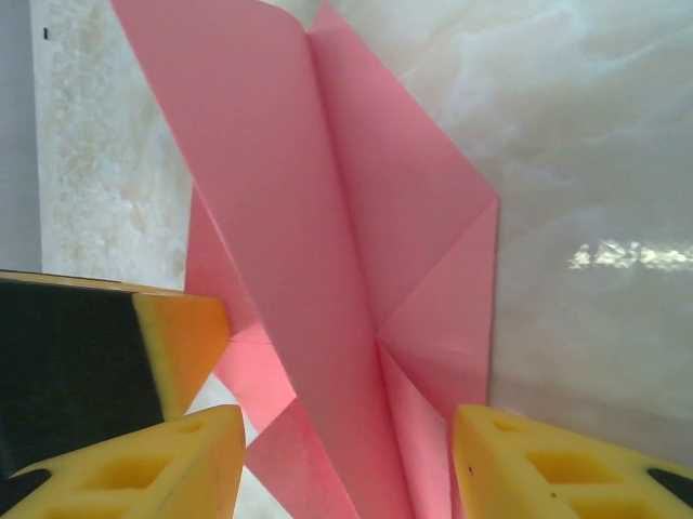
TCP to the paper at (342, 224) along tool axis: 5.3 centimeters.
Wrist image vertical direction from the tool axis for the paper: Up.
